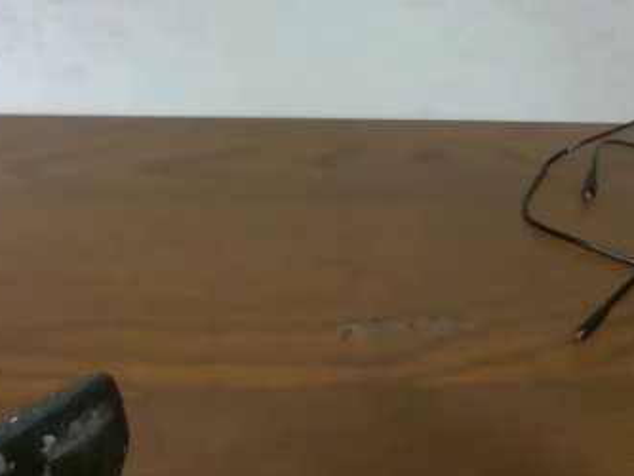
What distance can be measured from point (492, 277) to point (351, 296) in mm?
95

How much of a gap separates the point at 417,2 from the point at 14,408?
44.3cm

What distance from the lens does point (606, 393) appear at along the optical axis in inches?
12.28

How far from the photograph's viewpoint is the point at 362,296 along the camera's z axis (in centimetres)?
38.8

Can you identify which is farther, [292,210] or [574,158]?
[574,158]

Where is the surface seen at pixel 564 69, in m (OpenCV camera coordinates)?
(0.247, -0.169, 0.582)

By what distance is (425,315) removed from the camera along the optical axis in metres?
0.37

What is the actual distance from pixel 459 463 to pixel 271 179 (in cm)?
29.7

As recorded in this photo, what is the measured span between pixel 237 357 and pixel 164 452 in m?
0.07

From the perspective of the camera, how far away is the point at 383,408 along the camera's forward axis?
31.4 centimetres

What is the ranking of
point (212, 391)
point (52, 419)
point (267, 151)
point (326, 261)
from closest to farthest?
point (52, 419)
point (212, 391)
point (326, 261)
point (267, 151)

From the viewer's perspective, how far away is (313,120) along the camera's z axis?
61.5cm

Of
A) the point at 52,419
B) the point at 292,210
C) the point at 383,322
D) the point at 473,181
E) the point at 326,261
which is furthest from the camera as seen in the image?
the point at 473,181

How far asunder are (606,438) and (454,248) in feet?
0.57

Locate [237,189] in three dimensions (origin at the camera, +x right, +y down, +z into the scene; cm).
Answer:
(-6.1, -3.9, 50.7)

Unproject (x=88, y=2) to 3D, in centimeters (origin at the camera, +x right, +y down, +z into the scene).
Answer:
(-19.6, -20.6, 56.9)

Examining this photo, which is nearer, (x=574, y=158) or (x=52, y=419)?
(x=52, y=419)

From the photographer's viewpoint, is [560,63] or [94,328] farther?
[560,63]

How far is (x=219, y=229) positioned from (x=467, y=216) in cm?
18.2

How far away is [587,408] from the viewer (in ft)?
1.00

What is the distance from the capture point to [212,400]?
1.070 ft

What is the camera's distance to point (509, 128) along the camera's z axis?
1.970 feet

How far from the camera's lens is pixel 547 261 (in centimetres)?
41.2
